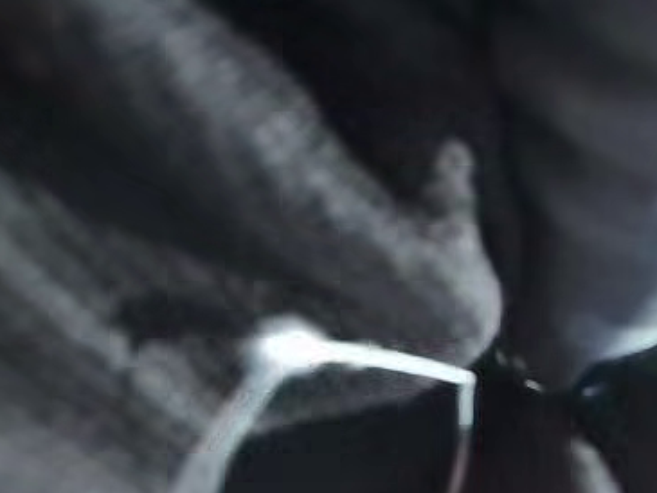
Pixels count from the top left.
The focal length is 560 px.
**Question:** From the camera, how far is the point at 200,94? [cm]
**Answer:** Around 7.7 cm

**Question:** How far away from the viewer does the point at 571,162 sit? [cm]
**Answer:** Around 6.8 cm

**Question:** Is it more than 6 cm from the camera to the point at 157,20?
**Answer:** Yep

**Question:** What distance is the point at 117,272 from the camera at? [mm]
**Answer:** Around 83 mm

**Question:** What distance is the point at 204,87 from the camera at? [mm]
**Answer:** Around 78 mm

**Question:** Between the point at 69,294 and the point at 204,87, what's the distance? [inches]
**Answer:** Around 1.3 in

